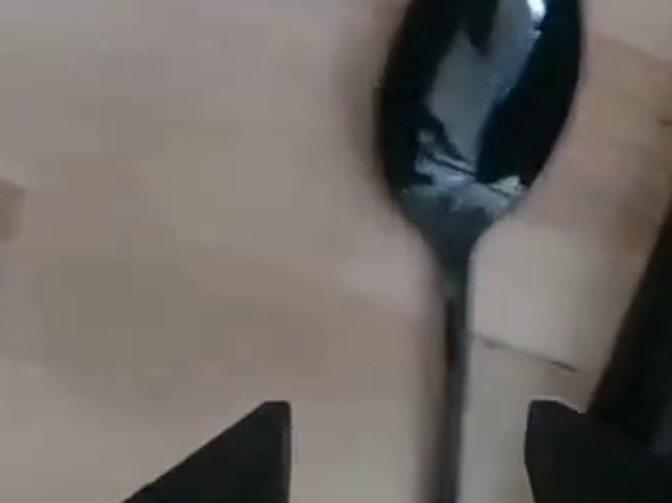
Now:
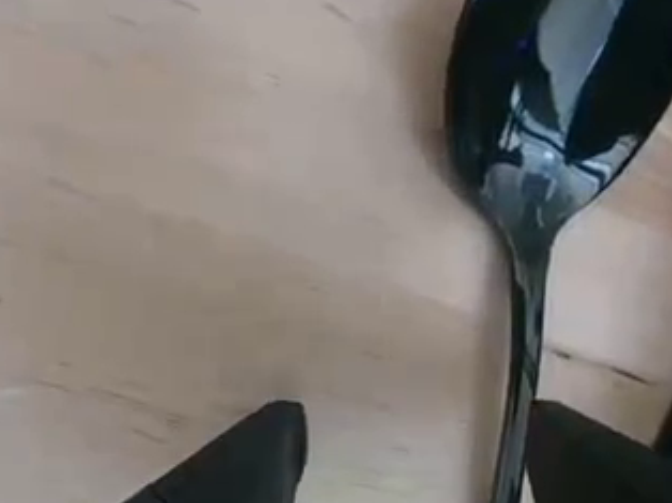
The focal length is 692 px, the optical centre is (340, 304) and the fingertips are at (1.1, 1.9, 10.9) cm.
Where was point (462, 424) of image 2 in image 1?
[410, 409]
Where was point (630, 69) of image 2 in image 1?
[526, 110]
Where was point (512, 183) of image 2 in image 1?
[429, 200]
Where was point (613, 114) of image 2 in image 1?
[509, 147]
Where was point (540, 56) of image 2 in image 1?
[433, 111]
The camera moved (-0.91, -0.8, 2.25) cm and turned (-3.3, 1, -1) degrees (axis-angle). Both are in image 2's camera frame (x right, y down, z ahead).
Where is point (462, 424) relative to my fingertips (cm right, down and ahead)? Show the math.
Match in image 1: (410, 409)
Lens distortion: small
Corrected for the turn = (410, 409) rotated by (3.3, -1, 1) degrees = (396, 369)
Parallax in x = 396 − 462 = -66 px
Pixels from centre = 396 − 340 = 56 px
Depth = (focal length × move right − pixels from centre × move ahead) / parallax = (692 × (-0.91) − 56 × 2.25) / (-66) = (-629.72 − 126) / (-66) = -755.72 / (-66) = 11.5 cm
Right of the camera = (x − centre x) × depth / focal length = (462 − 340) × 11.5 / 692 = 2.0 cm
Down from the camera = (y − centre y) × depth / focal length = (424 − 304) × 11.5 / 692 = 2.0 cm
Offset = (right, down, depth) − fingertips = (2.0, 2.0, 11.5) − (1.1, 1.9, 10.9) = (0.9, 0.1, 0.6) cm
Between the fingers? yes
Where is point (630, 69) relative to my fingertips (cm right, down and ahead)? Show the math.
Match in image 1: (526, 110)
Lens distortion: small
Corrected for the turn = (526, 110) rotated by (3.3, -1, 1) degrees = (520, 71)
Parallax in x = 520 − 630 = -110 px
Pixels from centre = 520 − 340 = 180 px
Depth = (focal length × move right − pixels from centre × move ahead) / parallax = (692 × (-0.91) − 180 × 2.25) / (-110) = (-629.72 − 405) / (-110) = -1034.72 / (-110) = 9.4 cm
Right of the camera = (x − centre x) × depth / focal length = (630 − 340) × 9.4 / 692 = 3.9 cm
Down from the camera = (y − centre y) × depth / focal length = (69 − 304) × 9.4 / 692 = -3.2 cm
Offset = (right, down, depth) − fingertips = (3.9, -3.2, 9.4) − (1.1, 1.9, 10.9) = (2.8, -5.1, -1.5) cm
Between the fingers? no
